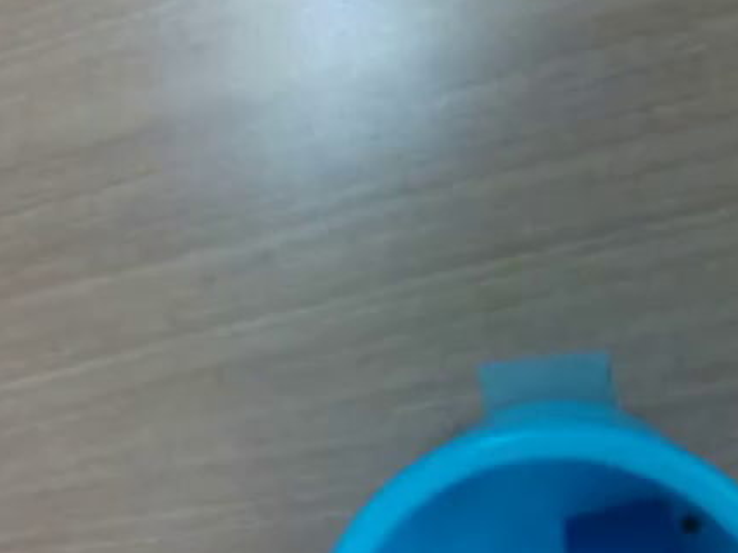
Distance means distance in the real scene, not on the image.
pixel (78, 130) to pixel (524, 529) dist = 156 millimeters
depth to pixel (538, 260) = 265 millimeters
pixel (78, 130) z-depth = 284 millimeters
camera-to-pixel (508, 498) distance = 265 millimeters
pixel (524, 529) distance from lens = 266 millimeters
